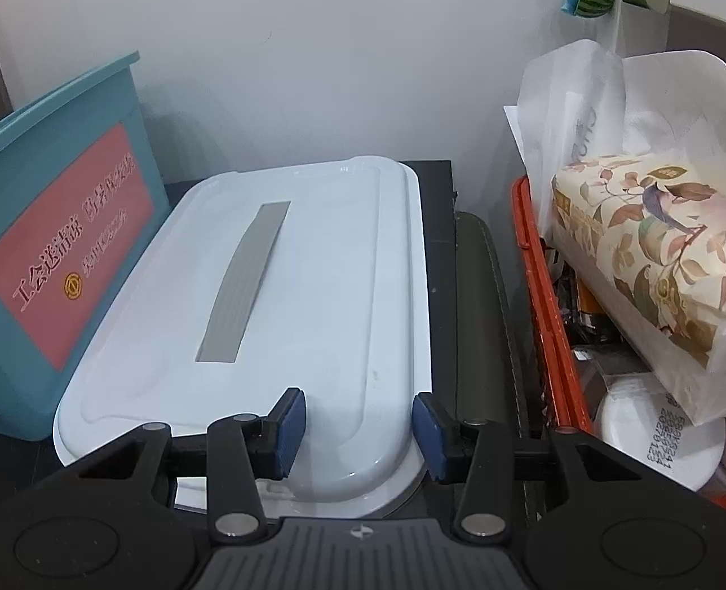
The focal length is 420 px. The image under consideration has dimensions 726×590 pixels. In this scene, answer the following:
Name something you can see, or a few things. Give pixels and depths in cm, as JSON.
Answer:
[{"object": "red basket", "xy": [543, 317], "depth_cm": 16.1}, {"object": "white lid", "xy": [300, 305], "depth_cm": 19.6}, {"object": "flowered tissue pack", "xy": [678, 260], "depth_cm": 9.2}, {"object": "bin", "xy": [30, 260], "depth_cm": 17.0}]

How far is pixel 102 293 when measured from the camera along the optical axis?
9.31 inches

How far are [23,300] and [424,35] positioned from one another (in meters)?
0.318

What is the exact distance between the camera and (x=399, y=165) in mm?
304

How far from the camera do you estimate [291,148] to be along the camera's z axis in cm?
36.0

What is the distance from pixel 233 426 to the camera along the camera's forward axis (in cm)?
9.4

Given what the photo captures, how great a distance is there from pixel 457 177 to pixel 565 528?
0.336 meters

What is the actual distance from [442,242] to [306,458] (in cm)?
17.5

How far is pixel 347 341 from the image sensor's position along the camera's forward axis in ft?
0.571

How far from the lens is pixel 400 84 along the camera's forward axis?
0.997 feet

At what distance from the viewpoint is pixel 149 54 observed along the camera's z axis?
30.5cm

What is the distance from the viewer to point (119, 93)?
23.7 cm

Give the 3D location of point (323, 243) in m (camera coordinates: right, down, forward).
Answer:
(-0.022, -0.028, 0.228)

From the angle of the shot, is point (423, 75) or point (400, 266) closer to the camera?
point (400, 266)

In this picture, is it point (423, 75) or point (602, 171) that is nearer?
point (602, 171)

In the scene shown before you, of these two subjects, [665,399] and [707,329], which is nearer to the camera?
[707,329]

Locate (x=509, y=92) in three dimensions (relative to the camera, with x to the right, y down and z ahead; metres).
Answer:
(0.116, -0.161, 0.290)

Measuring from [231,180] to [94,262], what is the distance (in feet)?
0.410
